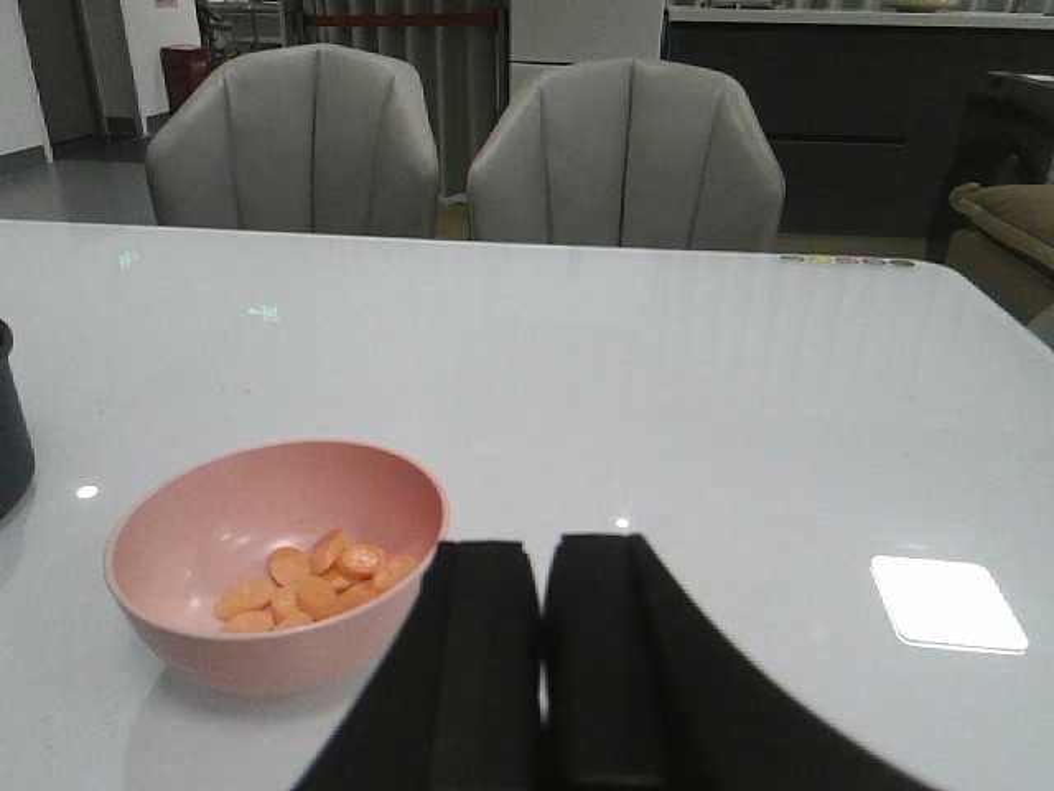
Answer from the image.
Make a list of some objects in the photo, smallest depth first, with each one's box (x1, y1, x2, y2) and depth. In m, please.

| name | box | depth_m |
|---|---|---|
| orange carrot slice | [222, 610, 273, 633] | 0.350 |
| orange carrot slice | [328, 582, 379, 616] | 0.354 |
| orange carrot slice | [296, 575, 338, 620] | 0.357 |
| orange carrot slice | [270, 583, 301, 621] | 0.357 |
| orange carrot slice | [214, 577, 275, 621] | 0.364 |
| orange carrot slice | [371, 555, 418, 592] | 0.366 |
| orange carrot slice | [321, 567, 356, 593] | 0.369 |
| orange carrot slice | [336, 544, 385, 580] | 0.370 |
| pink bowl | [104, 440, 448, 694] | 0.374 |
| orange carrot slice | [268, 545, 311, 585] | 0.377 |
| orange carrot slice | [310, 529, 347, 575] | 0.378 |
| white square | [871, 555, 1029, 654] | 0.383 |
| gray upholstered chair | [468, 59, 784, 250] | 1.271 |
| brown cushion | [950, 183, 1054, 270] | 1.324 |
| gray upholstered chair | [945, 183, 1054, 325] | 1.339 |
| gray upholstered chair | [147, 44, 438, 237] | 1.353 |

